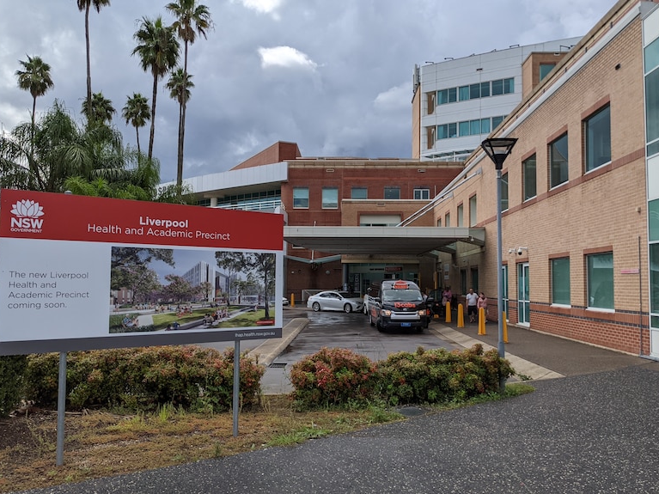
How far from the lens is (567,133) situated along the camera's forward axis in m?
16.5

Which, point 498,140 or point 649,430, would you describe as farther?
point 498,140

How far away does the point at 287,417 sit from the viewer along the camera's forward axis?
6.85m

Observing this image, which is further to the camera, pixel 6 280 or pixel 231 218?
pixel 231 218

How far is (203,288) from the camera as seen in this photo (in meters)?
5.90

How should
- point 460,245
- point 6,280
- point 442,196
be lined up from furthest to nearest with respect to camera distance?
point 442,196 → point 460,245 → point 6,280

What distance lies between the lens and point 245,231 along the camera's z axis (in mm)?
6215

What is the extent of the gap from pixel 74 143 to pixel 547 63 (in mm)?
40851

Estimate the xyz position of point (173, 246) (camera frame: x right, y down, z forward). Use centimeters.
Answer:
(-174, -1, 569)

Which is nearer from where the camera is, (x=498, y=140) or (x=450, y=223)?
(x=498, y=140)

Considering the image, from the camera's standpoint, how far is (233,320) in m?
6.07

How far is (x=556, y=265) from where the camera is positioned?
17.1m

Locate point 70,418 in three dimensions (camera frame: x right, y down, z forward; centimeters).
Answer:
(-335, 223, 660)

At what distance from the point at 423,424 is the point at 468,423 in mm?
579

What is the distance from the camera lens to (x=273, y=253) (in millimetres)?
6405

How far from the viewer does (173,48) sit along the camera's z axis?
30.6 meters

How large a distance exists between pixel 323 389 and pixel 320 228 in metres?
18.3

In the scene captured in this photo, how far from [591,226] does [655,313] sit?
12.1 ft

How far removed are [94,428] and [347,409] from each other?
3277 millimetres

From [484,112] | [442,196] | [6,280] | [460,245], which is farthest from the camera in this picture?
[484,112]

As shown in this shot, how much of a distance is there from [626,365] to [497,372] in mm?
4376

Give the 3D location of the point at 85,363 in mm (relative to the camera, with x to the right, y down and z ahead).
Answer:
(-3474, 1664, 7249)

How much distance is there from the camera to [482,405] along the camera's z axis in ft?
24.3
